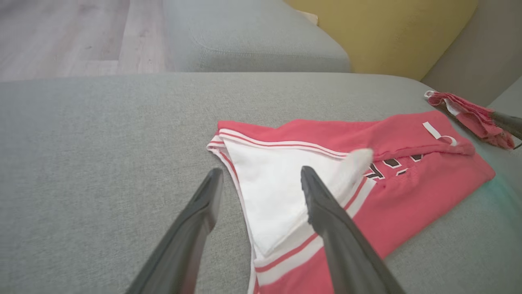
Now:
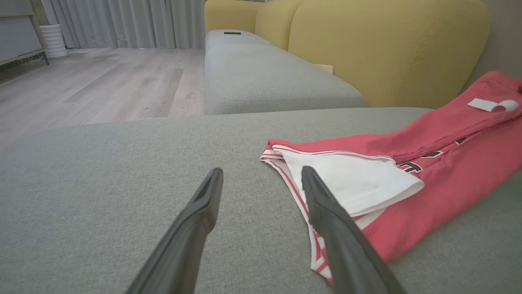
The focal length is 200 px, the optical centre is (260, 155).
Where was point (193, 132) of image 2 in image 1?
[182, 100]
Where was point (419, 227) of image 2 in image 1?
[429, 217]
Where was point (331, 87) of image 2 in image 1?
[320, 44]
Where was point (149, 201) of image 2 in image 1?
[152, 204]
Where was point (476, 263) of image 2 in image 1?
[466, 245]
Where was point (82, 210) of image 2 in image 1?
[58, 223]
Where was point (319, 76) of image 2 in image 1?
[306, 29]
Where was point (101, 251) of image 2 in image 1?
[107, 281]
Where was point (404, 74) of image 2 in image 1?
[394, 39]
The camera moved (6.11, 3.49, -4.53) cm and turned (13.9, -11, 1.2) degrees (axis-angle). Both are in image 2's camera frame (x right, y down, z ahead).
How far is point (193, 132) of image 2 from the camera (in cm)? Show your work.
Same point in image 1: (182, 100)
Lens distortion: small
With the camera's turn undone = (182, 100) rotated by (-13.9, 11, -1.2) degrees = (225, 153)
Shift in x = 225 − 193 = 32 px
Pixels from centre = 225 − 260 = -35 px
Depth = (focal length × move right − pixels from centre × move ahead) / shift = (200 × 6.11 − (-35) × (-4.53)) / 32 = (1222 − 158.55) / 32 = 1063.45 / 32 = 33.2 cm
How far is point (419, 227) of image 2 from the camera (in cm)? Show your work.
Same point in image 1: (429, 217)
Lens distortion: too large to triangulate
Depth ≈ 19.6 cm
